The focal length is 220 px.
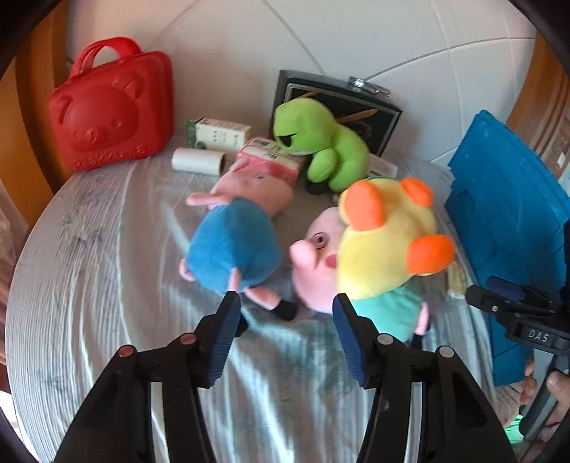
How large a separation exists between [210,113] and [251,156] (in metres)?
0.242

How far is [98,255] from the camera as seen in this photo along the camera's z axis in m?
0.248

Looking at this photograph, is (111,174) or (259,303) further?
(111,174)

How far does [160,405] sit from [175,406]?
0.208m

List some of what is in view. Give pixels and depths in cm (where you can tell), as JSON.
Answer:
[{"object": "red bear-face case", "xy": [114, 110]}, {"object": "white roll", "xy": [197, 160], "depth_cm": 36.2}, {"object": "green frog plush", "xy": [320, 149], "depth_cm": 34.0}, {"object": "tabletop", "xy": [89, 285]}, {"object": "small white-and-green box", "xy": [217, 135], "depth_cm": 38.4}, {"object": "pink tissue pack", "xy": [274, 164], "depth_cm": 36.0}]

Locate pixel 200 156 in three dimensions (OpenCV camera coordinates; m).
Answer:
(-0.153, -0.156, 0.361)

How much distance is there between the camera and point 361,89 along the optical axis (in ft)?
1.319

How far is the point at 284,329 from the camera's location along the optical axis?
25.0 centimetres

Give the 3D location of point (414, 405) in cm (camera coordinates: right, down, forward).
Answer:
(18.3, 23.1, 19.9)

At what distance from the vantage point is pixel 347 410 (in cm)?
19.5

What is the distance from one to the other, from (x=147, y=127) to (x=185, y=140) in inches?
5.30

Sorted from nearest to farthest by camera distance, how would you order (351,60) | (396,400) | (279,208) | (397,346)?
(396,400) → (397,346) → (279,208) → (351,60)

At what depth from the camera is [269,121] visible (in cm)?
51.8

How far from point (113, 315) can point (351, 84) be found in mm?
655

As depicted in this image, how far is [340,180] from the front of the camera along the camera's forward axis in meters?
0.375

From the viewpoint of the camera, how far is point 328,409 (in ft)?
0.642

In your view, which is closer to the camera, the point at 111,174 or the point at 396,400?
the point at 396,400

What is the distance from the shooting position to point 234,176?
0.291m
